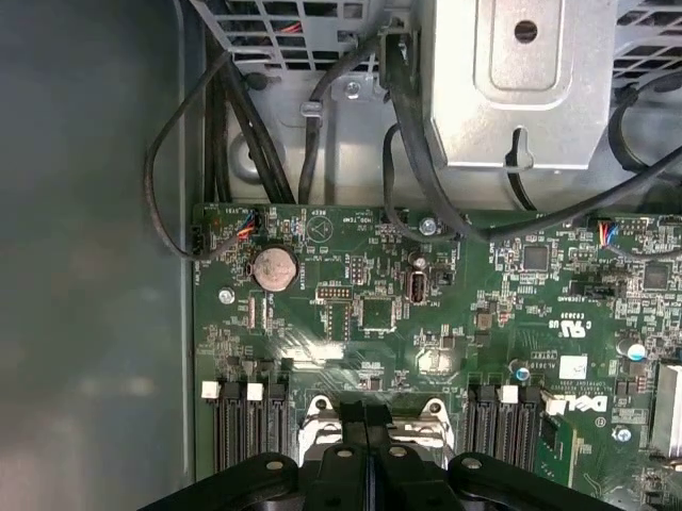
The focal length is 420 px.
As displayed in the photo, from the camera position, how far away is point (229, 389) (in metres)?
0.190

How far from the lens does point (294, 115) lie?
0.213 metres

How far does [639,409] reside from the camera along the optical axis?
207 millimetres

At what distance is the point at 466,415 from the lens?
208mm

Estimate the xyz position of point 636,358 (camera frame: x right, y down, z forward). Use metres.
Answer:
(0.139, 0.046, 0.196)

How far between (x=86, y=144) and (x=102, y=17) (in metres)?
0.040

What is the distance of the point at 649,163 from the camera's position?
8.26 inches

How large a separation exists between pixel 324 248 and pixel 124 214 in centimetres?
8.9

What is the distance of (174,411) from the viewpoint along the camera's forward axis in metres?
0.192

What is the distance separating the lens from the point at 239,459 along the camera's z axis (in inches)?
8.28

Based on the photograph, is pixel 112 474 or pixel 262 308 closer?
pixel 112 474

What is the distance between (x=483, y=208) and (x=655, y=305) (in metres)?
0.095

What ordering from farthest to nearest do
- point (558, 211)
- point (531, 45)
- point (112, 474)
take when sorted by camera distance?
point (558, 211) → point (112, 474) → point (531, 45)

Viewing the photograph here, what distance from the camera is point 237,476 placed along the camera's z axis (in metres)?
0.103

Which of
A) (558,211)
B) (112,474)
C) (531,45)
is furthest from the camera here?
(558,211)

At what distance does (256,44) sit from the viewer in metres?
0.169

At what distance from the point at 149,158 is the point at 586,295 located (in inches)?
8.00

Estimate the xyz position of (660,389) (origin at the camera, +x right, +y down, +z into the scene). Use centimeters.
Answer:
(15.5, 6.2, 20.3)

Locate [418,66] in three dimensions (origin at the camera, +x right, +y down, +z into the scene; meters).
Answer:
(0.024, -0.059, 0.128)

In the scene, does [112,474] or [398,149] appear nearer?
[112,474]

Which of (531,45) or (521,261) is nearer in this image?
(531,45)

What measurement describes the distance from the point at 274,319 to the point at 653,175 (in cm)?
18.1

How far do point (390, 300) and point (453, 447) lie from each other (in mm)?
81
